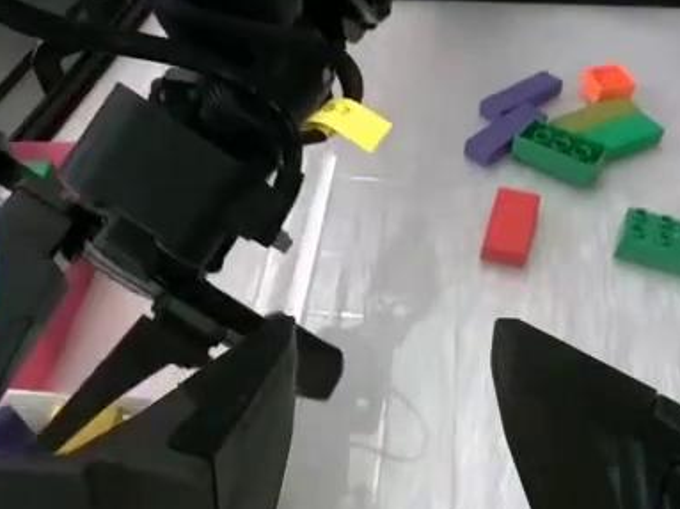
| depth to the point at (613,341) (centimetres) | 35.5 |
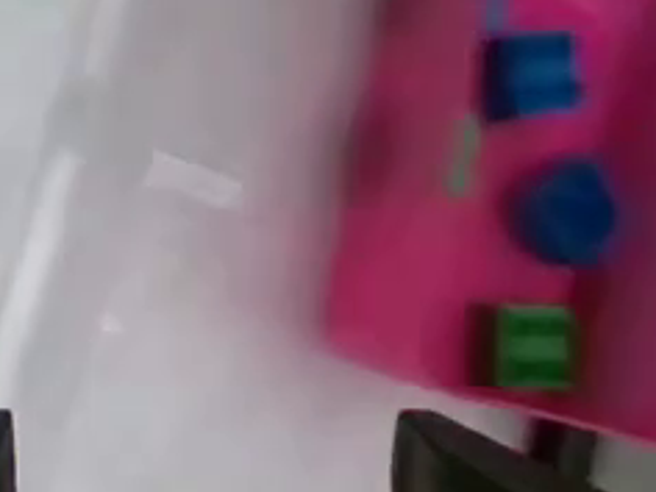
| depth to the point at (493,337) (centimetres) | 36.7 |
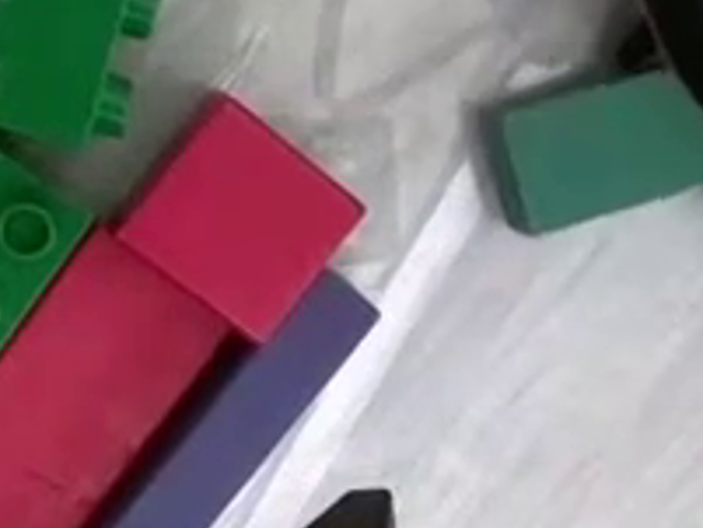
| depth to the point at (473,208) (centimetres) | 22.6 |
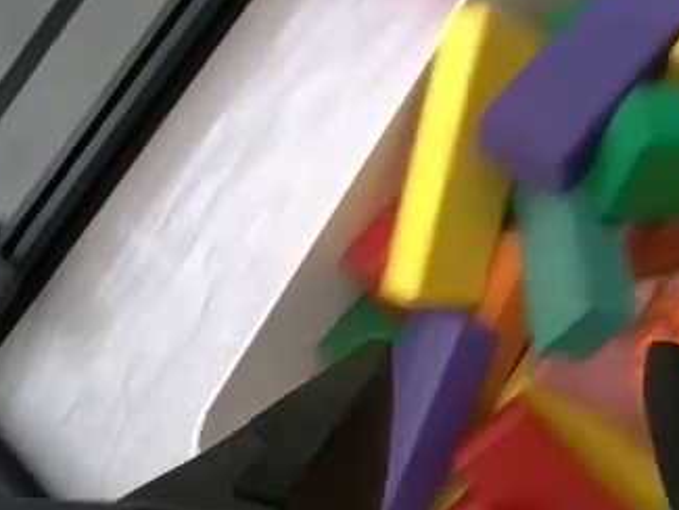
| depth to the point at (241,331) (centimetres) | 28.4 |
